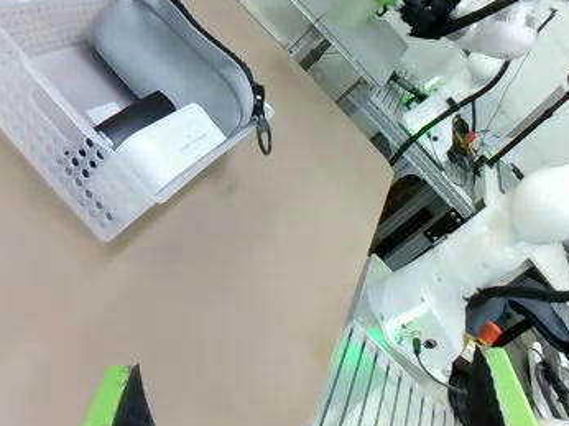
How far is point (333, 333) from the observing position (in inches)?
24.58

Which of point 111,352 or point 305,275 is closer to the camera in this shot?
point 111,352

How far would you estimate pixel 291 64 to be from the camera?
3.487ft

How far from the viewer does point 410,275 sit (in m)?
0.969

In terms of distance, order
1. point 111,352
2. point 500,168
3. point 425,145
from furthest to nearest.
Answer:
point 500,168 > point 425,145 > point 111,352

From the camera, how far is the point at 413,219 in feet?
7.255

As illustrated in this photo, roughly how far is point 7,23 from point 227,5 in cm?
61.6

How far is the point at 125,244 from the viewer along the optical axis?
1.587ft

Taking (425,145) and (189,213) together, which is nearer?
(189,213)

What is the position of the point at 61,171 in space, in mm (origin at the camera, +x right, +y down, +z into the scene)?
(-175, -31, 445)

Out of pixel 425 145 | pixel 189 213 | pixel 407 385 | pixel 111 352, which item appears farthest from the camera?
pixel 425 145

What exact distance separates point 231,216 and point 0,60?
0.291 meters

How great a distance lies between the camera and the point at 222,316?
0.516m

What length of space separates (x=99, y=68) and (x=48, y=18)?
0.331ft

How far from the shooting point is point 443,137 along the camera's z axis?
2.002 metres

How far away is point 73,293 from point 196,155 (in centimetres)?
16.5

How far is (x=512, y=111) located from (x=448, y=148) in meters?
0.957

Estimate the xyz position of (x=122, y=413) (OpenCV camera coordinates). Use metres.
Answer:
(-0.033, 0.042, 0.115)

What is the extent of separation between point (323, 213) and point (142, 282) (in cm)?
35.5

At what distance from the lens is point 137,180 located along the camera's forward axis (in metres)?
0.422

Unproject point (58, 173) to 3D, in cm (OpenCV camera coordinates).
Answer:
(-17.9, -3.0, 44.8)

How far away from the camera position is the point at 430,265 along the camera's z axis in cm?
95.1

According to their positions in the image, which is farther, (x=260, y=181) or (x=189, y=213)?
(x=260, y=181)
